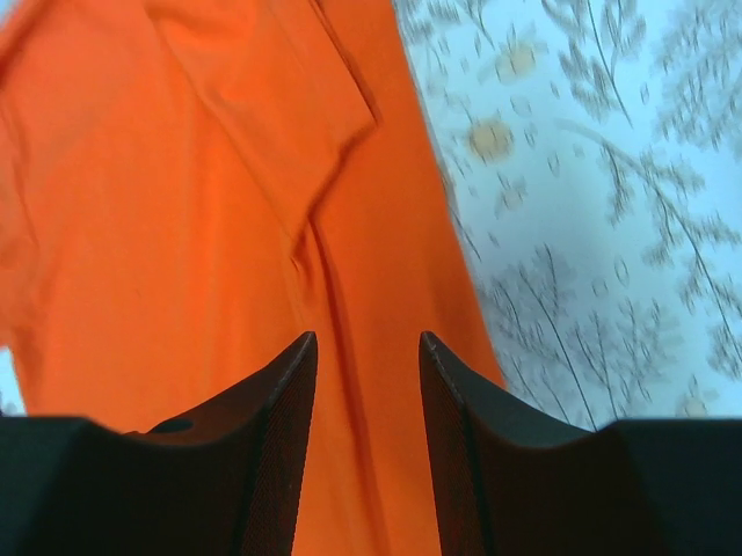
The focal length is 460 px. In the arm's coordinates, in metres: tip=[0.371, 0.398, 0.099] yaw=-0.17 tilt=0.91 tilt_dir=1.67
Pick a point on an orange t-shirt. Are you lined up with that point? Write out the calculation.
Orange t-shirt: at (223, 190)
Going straight down, the gripper lands at: (420, 321)
Gap right in the image ≈ -0.118 m
Gap up in the image ≈ 0.072 m
Image right, in the arm's axes = (cos(yaw), sin(yaw)) = (cos(-0.17), sin(-0.17)) = (0.986, -0.169)
Image up, in the arm's axes = (-sin(yaw), cos(yaw)) = (0.169, 0.986)
Move = gap right * image right + gap up * image up = -0.118 * (0.986, -0.169) + 0.072 * (0.169, 0.986) = (-0.104, 0.091) m
Goal = tip + move = (0.371, 0.398) + (-0.104, 0.091) = (0.267, 0.489) m
Distance to move = sqrt((-0.104)^2 + 0.091^2) = 0.138 m
Lined up (within 0.02 m)? 0.138 >= 0.02, so no
